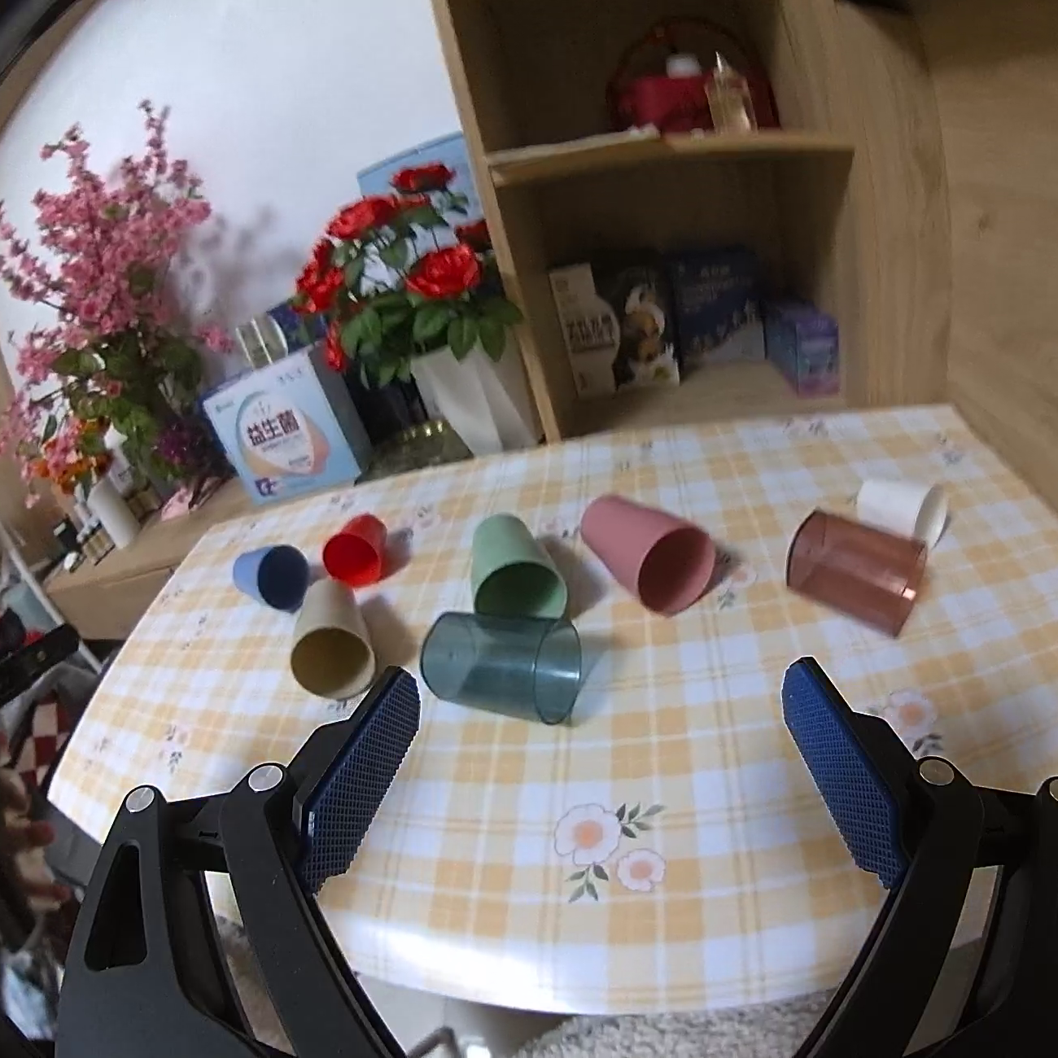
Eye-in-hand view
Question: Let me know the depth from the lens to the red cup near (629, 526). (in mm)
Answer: 367

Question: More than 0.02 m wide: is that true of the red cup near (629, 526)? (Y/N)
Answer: Y

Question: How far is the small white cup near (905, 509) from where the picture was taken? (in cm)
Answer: 34.0

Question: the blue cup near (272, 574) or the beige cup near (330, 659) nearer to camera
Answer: beige cup

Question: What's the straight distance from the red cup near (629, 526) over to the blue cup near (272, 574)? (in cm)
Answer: 38.3

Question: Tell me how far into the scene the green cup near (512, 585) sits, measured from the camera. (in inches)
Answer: 16.7

